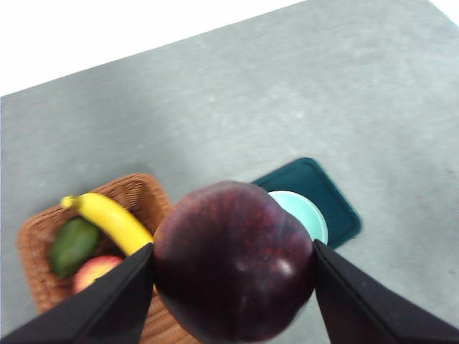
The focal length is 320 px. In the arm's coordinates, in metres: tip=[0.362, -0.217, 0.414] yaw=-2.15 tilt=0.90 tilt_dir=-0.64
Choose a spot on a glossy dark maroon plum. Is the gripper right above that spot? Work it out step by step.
Glossy dark maroon plum: pixel (233, 261)
Going straight down, the gripper lands at: (237, 250)
Offset right in the picture ≈ -0.002 m
Offset up in the picture ≈ -0.011 m
Picture right, in the arm's axes = (cos(yaw), sin(yaw)) = (cos(-2.15), sin(-2.15)) = (-0.547, -0.837)
Picture up, in the arm's axes = (-sin(yaw), cos(yaw)) = (0.837, -0.547)
Move = offset right × picture right + offset up × picture up = -0.002 × (-0.547, -0.837) + (-0.011) × (0.837, -0.547) = (-0.008, 0.008) m
Target = tip + move = (0.362, -0.217) + (-0.008, 0.008) = (0.354, -0.209) m
Distance to move = √((-0.008)² + 0.008²) = 0.011 m
Lined up (within 0.02 m)? 0.011 < 0.02, so yes
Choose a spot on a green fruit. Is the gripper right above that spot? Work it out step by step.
Green fruit: pixel (72, 244)
Going straight down, the gripper lands at: (237, 250)
Offset right in the picture ≈ -0.190 m
Offset up in the picture ≈ 0.102 m
Picture right, in the arm's axes = (cos(yaw), sin(yaw)) = (cos(-2.15), sin(-2.15)) = (-0.547, -0.837)
Picture up, in the arm's axes = (-sin(yaw), cos(yaw)) = (0.837, -0.547)
Move = offset right × picture right + offset up × picture up = -0.190 × (-0.547, -0.837) + 0.102 × (0.837, -0.547) = (0.189, 0.103) m
Target = tip + move = (0.362, -0.217) + (0.189, 0.103) = (0.551, -0.114) m
Distance to move = √(0.189² + 0.103²) = 0.215 m
Lined up (within 0.02 m)? 0.215 ≥ 0.02, so no
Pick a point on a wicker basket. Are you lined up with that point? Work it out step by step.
Wicker basket: pixel (140, 189)
Going straight down, the gripper lands at: (237, 250)
Offset right in the picture ≈ -0.119 m
Offset up in the picture ≈ 0.192 m
Picture right, in the arm's axes = (cos(yaw), sin(yaw)) = (cos(-2.15), sin(-2.15)) = (-0.547, -0.837)
Picture up, in the arm's axes = (-sin(yaw), cos(yaw)) = (0.837, -0.547)
Move = offset right × picture right + offset up × picture up = -0.119 × (-0.547, -0.837) + 0.192 × (0.837, -0.547) = (0.226, -0.005) m
Target = tip + move = (0.362, -0.217) + (0.226, -0.005) = (0.588, -0.222) m
Distance to move = √(0.226² + (-0.005)²) = 0.226 m
Lined up (within 0.02 m)? 0.226 ≥ 0.02, so no
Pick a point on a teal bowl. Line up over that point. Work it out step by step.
Teal bowl: pixel (305, 216)
Going straight down, the gripper lands at: (237, 250)
Offset right in the picture ≈ 0.136 m
Offset up in the picture ≈ 0.167 m
Picture right, in the arm's axes = (cos(yaw), sin(yaw)) = (cos(-2.15), sin(-2.15)) = (-0.547, -0.837)
Picture up, in the arm's axes = (-sin(yaw), cos(yaw)) = (0.837, -0.547)
Move = offset right × picture right + offset up × picture up = 0.136 × (-0.547, -0.837) + 0.167 × (0.837, -0.547) = (0.065, -0.205) m
Target = tip + move = (0.362, -0.217) + (0.065, -0.205) = (0.427, -0.422) m
Distance to move = √(0.065² + (-0.205)²) = 0.215 m
Lined up already (within 0.02 m)? 0.215 ≥ 0.02, so no
